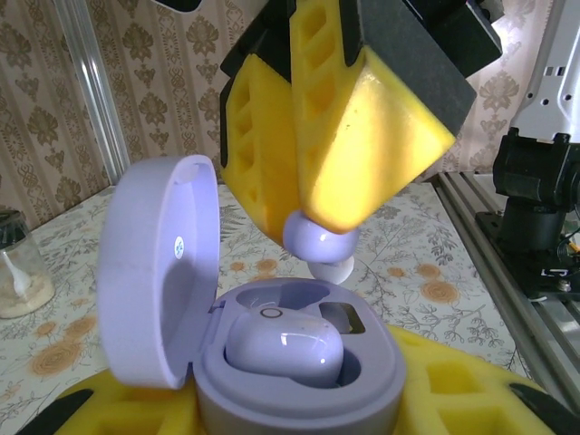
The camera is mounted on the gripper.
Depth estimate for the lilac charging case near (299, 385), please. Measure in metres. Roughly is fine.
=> About 0.05 metres.
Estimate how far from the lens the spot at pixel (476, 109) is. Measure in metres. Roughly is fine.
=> About 0.67 metres.
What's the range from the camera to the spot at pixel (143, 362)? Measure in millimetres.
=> About 51 millimetres.
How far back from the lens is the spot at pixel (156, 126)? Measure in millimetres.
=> About 794 millimetres.
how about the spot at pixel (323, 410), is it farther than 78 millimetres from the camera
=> No.
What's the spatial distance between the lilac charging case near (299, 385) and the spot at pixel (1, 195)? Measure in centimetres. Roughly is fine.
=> About 72 centimetres.
